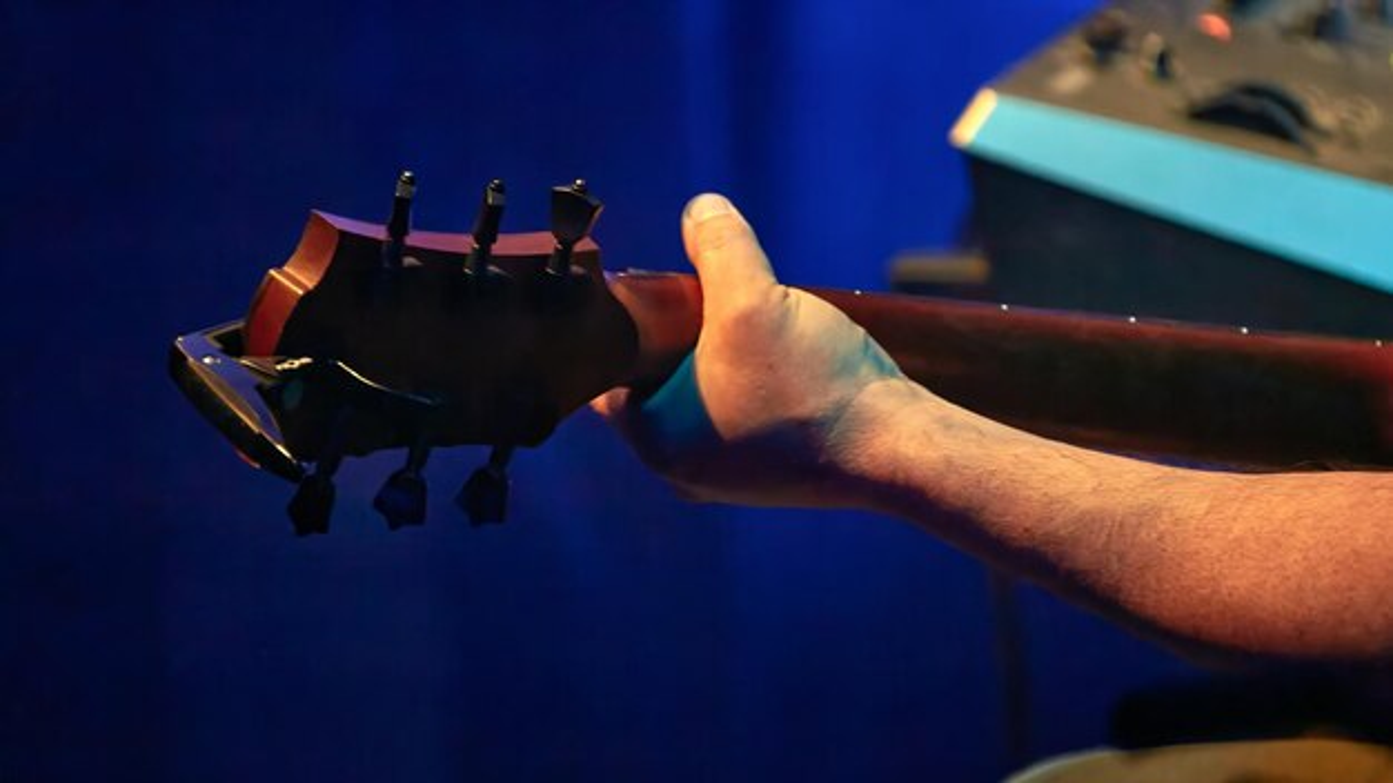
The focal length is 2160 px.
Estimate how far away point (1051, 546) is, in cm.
105.8
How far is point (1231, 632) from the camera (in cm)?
100.8
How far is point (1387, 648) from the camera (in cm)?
97.3
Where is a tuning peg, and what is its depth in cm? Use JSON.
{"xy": [399, 221], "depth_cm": 95.0}
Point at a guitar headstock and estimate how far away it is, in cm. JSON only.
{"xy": [412, 350], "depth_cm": 96.4}
